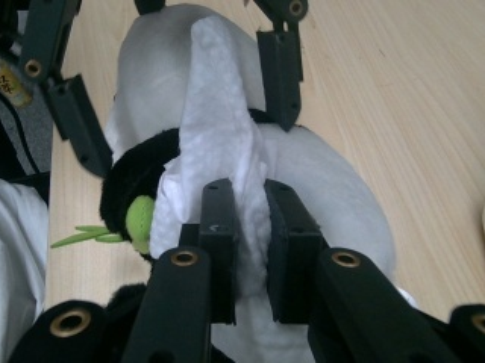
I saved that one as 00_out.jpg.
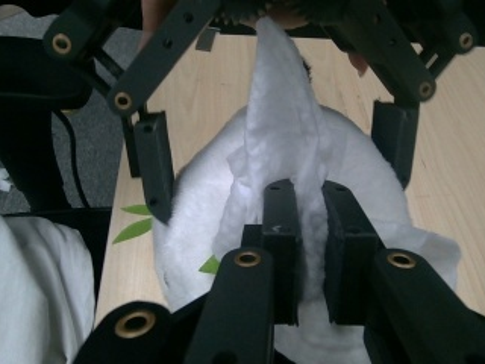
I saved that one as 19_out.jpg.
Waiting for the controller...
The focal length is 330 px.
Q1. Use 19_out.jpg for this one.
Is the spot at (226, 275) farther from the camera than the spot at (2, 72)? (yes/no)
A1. No

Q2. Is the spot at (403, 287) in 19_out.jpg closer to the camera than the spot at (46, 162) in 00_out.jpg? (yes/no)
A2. Yes

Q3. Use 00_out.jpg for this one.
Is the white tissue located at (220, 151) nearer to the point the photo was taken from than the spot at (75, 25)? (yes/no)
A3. Yes

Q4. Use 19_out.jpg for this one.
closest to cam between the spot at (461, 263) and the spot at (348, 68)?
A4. The spot at (461, 263)

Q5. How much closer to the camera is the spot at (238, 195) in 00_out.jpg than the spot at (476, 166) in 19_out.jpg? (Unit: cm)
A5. 28 cm

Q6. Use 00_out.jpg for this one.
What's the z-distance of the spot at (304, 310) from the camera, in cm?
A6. Approx. 8 cm

